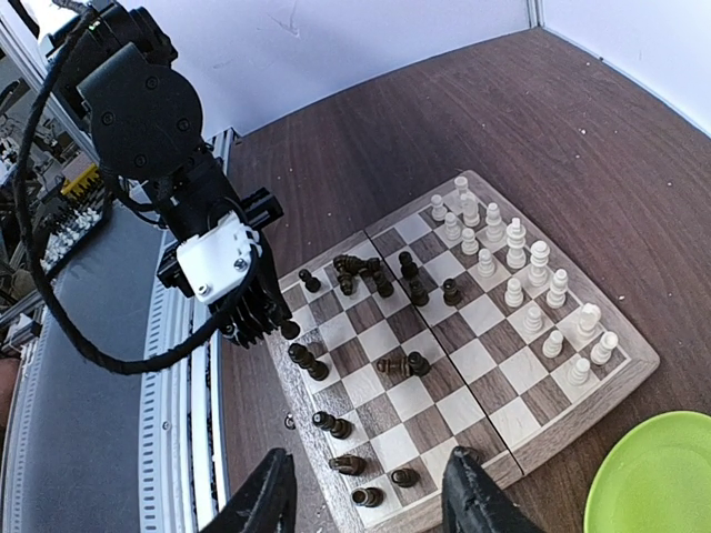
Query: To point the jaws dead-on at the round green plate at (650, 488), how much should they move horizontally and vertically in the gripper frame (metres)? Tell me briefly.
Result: You'd move 0.216 metres right and 0.144 metres down.
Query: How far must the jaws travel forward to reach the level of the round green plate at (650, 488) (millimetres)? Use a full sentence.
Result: The axial distance from the jaws to the round green plate at (650, 488) is 45 millimetres.
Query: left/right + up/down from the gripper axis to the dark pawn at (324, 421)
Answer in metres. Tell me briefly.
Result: Move 0.028 metres left and 0.118 metres down.
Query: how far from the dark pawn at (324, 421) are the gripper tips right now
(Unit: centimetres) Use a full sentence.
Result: From the fingertips, the distance to the dark pawn at (324, 421) comes to 17.4 centimetres.
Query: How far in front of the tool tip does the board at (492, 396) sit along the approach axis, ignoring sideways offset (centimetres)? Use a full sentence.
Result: In the gripper's forward direction, the gap from the tips to the board at (492, 396) measures 13.9 centimetres.
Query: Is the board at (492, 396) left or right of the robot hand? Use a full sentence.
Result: To reach the board at (492, 396), the hand has to go right.
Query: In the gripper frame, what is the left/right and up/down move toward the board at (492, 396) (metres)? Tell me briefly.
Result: Go 0.098 metres right and 0.112 metres down.
